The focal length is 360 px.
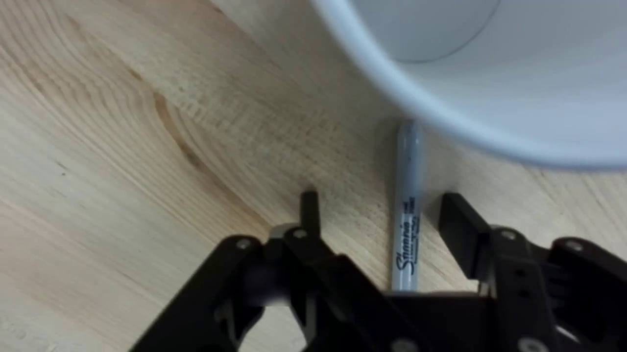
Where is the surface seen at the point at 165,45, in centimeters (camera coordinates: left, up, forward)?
(6.1, 5.3, 14.5)

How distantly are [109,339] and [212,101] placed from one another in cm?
14.1

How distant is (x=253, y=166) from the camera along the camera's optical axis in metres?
0.16

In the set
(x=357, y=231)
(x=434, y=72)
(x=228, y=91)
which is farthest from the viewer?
(x=357, y=231)

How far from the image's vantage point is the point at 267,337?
0.19 m

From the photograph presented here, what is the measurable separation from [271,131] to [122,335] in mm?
137

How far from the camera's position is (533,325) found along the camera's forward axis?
0.07m

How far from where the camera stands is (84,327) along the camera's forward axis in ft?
0.62

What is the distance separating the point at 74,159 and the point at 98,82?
0.04 metres

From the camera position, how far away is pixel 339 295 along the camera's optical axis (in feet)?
0.28

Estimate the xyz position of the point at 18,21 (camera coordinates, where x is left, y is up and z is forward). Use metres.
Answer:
(0.117, 0.061, 0.142)

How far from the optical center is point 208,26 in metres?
0.14

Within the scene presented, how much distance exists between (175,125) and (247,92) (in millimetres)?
35

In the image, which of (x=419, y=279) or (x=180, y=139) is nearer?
(x=180, y=139)

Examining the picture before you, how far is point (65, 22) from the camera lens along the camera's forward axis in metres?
0.14

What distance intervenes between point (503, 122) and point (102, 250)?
18.4cm

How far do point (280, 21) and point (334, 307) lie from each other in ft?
0.36

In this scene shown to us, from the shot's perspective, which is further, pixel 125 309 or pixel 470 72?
pixel 125 309

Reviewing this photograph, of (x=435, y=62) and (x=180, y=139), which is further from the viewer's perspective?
(x=180, y=139)

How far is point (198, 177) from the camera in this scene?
162 millimetres

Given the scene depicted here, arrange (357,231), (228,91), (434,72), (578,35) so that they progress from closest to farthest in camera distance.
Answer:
1. (578,35)
2. (434,72)
3. (228,91)
4. (357,231)

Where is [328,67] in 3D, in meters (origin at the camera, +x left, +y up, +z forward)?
(-0.005, 0.045, 0.147)

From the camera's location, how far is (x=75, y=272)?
0.583ft
